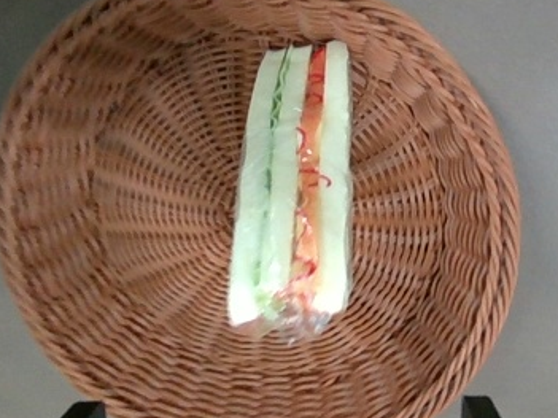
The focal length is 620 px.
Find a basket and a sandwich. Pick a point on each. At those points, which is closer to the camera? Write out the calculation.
Basket: pixel (96, 186), depth ~ 37.5 cm
Sandwich: pixel (290, 189), depth ~ 27.5 cm
Comparison: 27.5 < 37.5
Closer to the camera: sandwich
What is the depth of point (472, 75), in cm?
35.4
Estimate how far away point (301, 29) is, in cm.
33.2
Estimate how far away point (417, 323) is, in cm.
37.7
